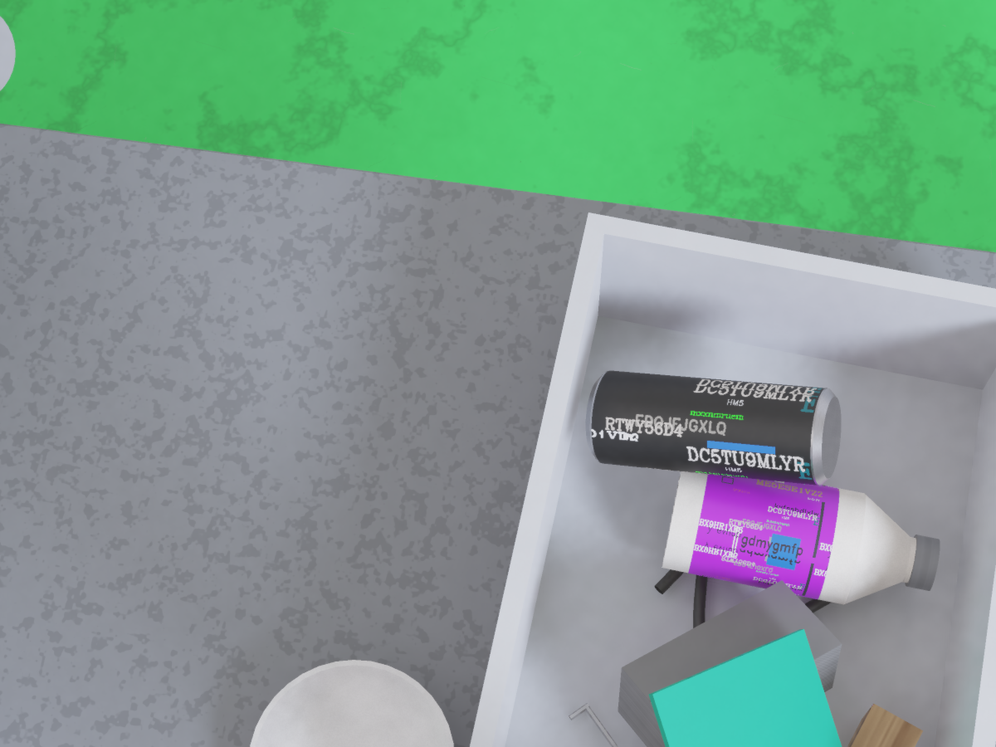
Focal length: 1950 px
the can at (715, 427) depth value (cm): 105.8
farther item, the spot at pixel (181, 75) vs the spot at pixel (550, 505): spot at pixel (181, 75)
depth of the bottle at (793, 539) (cm): 108.1
the spot at pixel (174, 356) observed depth (cm): 120.4
